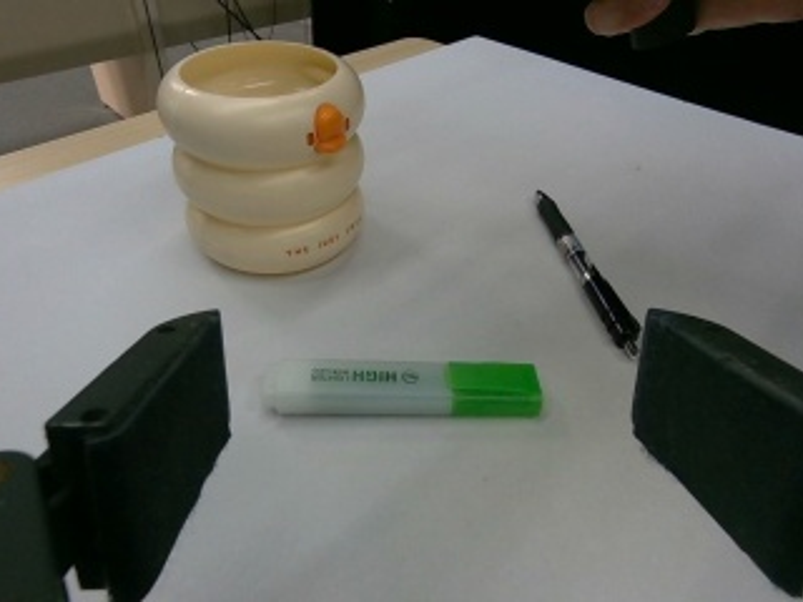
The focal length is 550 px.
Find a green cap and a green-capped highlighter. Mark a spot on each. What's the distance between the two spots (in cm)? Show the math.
Green cap: at (493, 387), depth ≈ 23.4 cm
Green-capped highlighter: at (340, 387), depth ≈ 23.2 cm
Offset in the image plane ≈ 6.6 cm
Depth offset = 23.4 - 23.2 = 0.2 cm
Total distance = √(offset in the image plane² + depth offset²) = √(6.6² + 0.2²) = 6.6 cm
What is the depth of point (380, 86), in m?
0.52
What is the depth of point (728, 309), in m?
0.30
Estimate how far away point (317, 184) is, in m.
0.27
